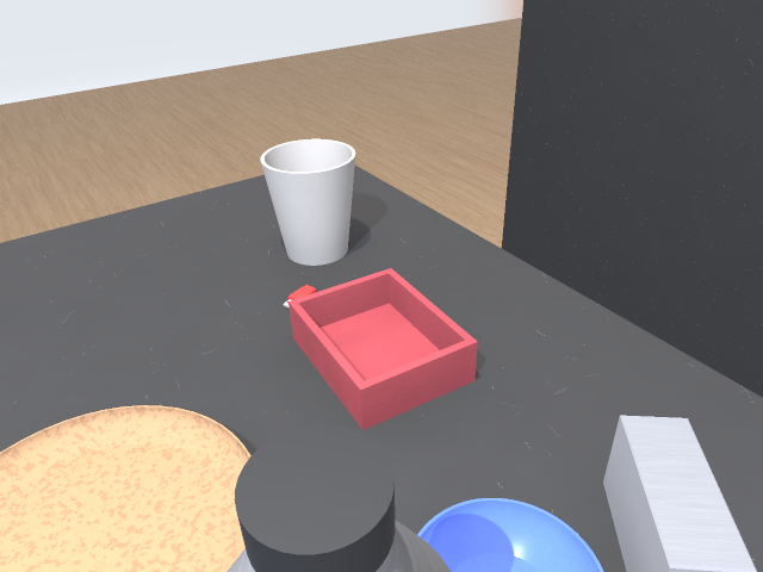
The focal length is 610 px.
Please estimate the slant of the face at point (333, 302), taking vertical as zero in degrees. Approximately 0°
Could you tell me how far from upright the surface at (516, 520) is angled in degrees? Approximately 38°
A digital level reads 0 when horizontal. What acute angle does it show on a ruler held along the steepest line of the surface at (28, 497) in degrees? Approximately 0°
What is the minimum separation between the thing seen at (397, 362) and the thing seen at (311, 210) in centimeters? Approximately 7.4 cm
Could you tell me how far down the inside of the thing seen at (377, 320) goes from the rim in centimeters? Approximately 2.6 cm
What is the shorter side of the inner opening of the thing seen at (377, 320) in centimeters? Approximately 7.0 cm
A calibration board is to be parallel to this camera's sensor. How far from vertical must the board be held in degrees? Approximately 33°
